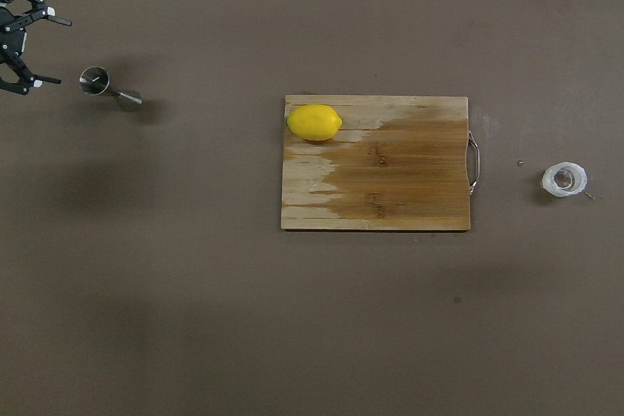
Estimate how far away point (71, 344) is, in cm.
82.0
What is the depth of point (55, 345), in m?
0.820
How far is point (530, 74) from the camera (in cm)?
90.8
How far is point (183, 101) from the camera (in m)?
0.890
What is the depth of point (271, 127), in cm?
89.0
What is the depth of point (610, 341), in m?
0.847
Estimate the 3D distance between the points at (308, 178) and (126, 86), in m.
0.383
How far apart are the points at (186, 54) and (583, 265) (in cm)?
81.9
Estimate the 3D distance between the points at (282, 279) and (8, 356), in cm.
47.9
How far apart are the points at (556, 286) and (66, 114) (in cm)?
94.2
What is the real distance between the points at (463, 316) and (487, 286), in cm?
6.6
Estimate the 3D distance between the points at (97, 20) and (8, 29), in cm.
24.6
